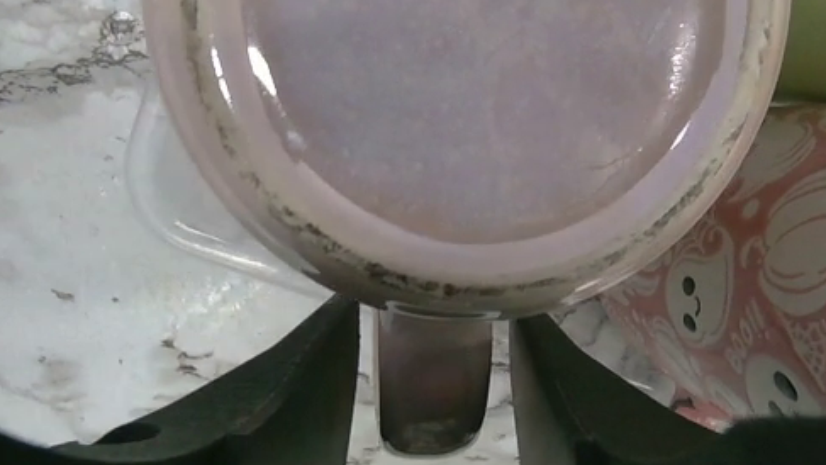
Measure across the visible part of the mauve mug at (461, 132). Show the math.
Actual size ≈ 7.5 cm
Edges: (178, 132), (753, 132)
Apparent size = 753 - 178 = 575 px
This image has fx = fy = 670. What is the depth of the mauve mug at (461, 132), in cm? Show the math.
Distance = focal length × actual size / apparent size = 670 × 7.5 / 575 = 8.7 cm
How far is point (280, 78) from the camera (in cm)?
7.8
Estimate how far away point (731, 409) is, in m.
0.145
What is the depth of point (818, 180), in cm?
12.2
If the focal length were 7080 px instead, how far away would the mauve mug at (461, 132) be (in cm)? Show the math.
Distance = focal length × actual size / apparent size = 7080 × 7.5 / 575 = 92.3 cm
